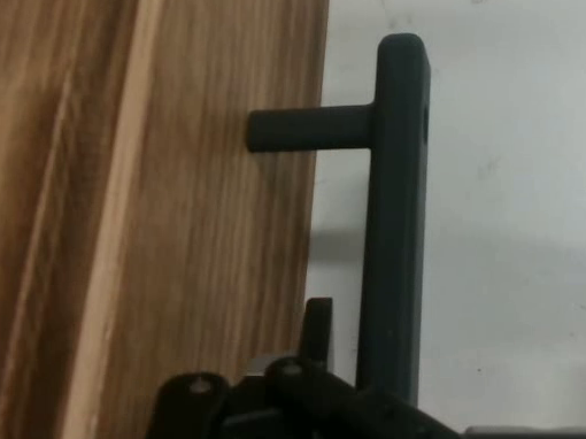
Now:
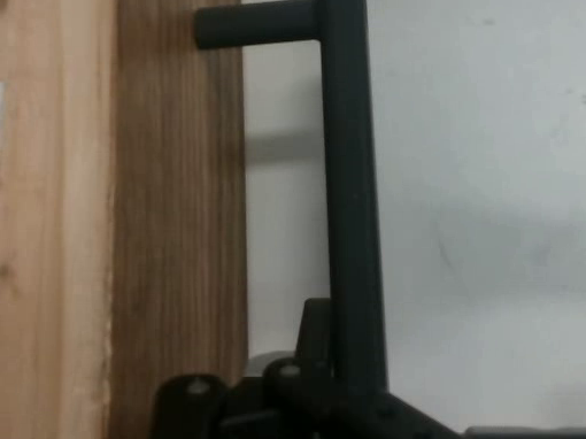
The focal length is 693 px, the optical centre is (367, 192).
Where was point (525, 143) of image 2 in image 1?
out of view
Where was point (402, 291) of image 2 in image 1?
out of view
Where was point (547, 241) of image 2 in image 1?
out of view
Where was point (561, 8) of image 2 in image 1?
out of view
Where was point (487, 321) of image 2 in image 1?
out of view
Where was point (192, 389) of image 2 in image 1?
on the gripper
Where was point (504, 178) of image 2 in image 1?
out of view
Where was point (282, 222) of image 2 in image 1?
out of view
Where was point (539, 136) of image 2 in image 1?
out of view
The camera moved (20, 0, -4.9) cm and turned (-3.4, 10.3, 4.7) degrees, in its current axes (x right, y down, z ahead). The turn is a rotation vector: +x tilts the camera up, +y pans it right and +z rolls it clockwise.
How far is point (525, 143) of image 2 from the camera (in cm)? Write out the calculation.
In image 1: out of view, so can't triangulate
Depth ≈ 27.5 cm
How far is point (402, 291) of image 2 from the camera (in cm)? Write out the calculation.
In image 1: out of view, so can't triangulate
Depth ≈ 27.0 cm
